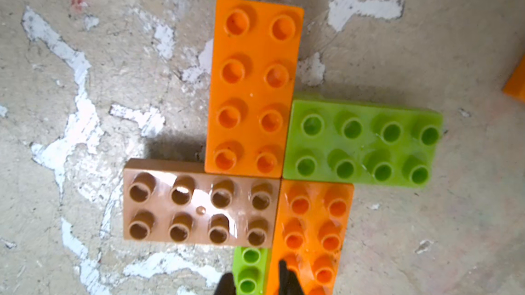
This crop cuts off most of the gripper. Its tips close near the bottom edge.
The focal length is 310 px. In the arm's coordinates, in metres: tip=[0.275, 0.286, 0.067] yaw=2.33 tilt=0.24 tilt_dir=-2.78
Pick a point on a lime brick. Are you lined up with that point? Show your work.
Lime brick: at (351, 142)
Going straight down, the gripper lands at: (249, 218)
Offset right in the picture: about 0.042 m
Offset up in the picture: about 0.032 m
Picture right, in the arm's axes = (cos(yaw), sin(yaw)) = (cos(2.33), sin(2.33)) = (-0.688, 0.725)
Picture up, in the arm's axes = (-sin(yaw), cos(yaw)) = (-0.725, -0.688)
Move = offset right * picture right + offset up * picture up = 0.042 * (-0.688, 0.725) + 0.032 * (-0.725, -0.688) = (-0.052, 0.008) m
Target = tip + move = (0.275, 0.286) + (-0.052, 0.008) = (0.223, 0.294) m
Distance to move = sqrt((-0.052)^2 + 0.008^2) = 0.053 m
Lined up (within 0.02 m)? 0.053 >= 0.02, so no
